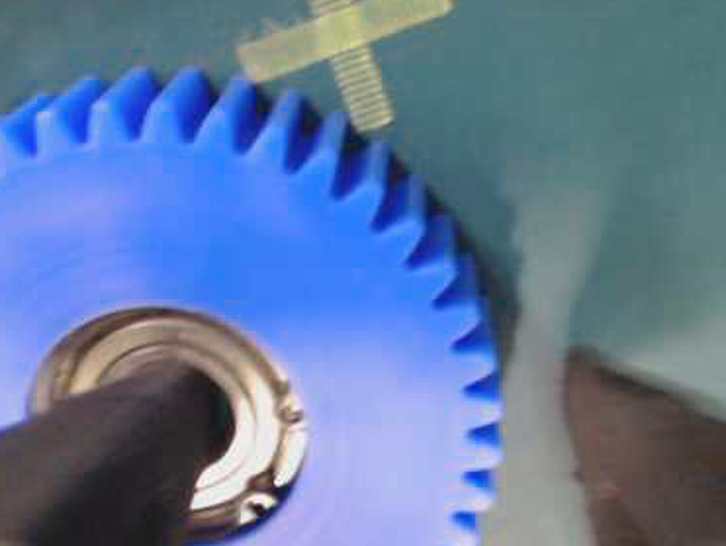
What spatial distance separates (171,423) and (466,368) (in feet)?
0.133

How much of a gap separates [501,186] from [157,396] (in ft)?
0.196

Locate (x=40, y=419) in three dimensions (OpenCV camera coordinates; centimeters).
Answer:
(-3.1, 1.4, 12.1)

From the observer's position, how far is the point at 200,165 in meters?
0.148

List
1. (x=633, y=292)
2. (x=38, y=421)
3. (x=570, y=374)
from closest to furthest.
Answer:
1. (x=38, y=421)
2. (x=570, y=374)
3. (x=633, y=292)

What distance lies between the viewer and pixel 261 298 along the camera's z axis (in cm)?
15.3

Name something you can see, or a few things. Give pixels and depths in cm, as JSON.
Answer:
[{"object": "large gear", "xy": [278, 253], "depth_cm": 15.1}]

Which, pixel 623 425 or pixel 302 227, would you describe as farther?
pixel 302 227

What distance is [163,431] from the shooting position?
0.420ft

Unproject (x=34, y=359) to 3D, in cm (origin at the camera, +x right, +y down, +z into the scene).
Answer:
(-4.0, 1.1, 15.7)

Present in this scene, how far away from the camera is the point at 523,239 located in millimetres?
171

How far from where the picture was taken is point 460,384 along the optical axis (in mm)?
156

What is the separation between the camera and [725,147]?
0.542ft

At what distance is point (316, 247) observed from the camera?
15.1 cm

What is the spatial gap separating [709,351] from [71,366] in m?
0.086

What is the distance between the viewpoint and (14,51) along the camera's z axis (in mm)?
163

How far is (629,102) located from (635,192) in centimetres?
1.2

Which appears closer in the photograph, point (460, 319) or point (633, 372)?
point (460, 319)
